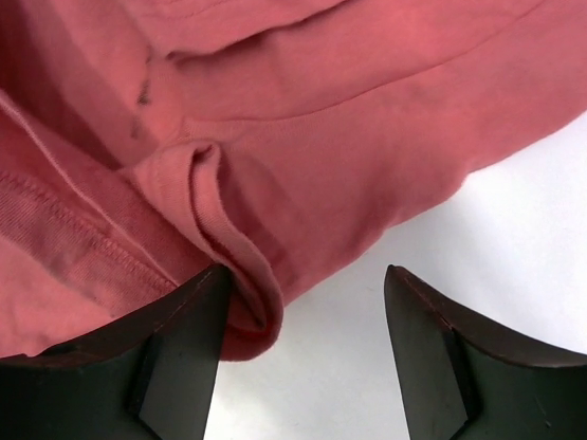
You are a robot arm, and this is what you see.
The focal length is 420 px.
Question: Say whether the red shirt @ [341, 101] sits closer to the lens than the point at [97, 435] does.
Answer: nope

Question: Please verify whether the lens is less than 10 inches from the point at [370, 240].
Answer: yep

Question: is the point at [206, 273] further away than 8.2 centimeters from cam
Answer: yep

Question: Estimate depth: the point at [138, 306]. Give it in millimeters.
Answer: roughly 143 millimeters

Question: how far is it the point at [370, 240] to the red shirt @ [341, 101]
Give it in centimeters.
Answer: roughly 5.9 centimeters

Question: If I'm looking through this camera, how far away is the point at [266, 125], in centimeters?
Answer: roughly 16.0 centimeters

